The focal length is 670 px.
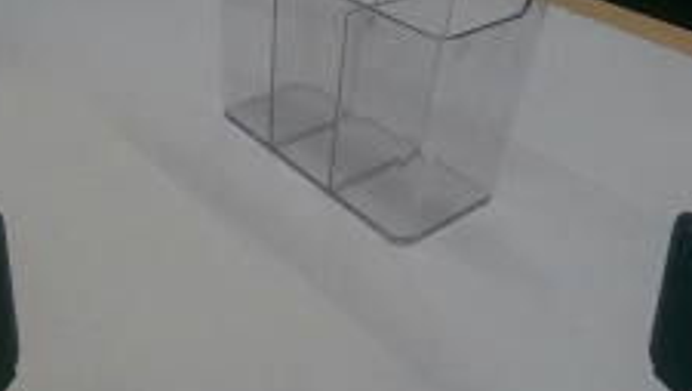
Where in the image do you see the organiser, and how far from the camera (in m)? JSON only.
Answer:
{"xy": [385, 53], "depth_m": 0.226}

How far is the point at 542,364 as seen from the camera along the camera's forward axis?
22.4cm

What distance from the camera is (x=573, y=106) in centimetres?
37.7

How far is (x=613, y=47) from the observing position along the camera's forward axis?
451 mm

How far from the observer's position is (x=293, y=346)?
0.708 feet

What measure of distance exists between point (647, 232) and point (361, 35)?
0.147 metres

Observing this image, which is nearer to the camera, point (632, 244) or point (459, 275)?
point (459, 275)

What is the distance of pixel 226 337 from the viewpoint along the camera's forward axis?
0.215m

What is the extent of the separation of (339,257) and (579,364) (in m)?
0.088

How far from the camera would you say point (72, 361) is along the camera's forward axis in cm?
19.8

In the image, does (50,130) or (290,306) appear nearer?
(290,306)

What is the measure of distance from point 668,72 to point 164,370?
35.9 cm

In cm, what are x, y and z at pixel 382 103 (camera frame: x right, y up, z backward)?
(1.2, 3.2, -23.8)

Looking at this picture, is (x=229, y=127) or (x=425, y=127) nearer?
(x=425, y=127)

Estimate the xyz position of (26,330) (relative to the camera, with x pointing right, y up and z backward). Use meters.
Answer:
(-0.103, -0.044, -0.205)

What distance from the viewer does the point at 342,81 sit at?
250 mm

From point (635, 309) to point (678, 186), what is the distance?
0.314 feet

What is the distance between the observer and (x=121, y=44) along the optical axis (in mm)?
385
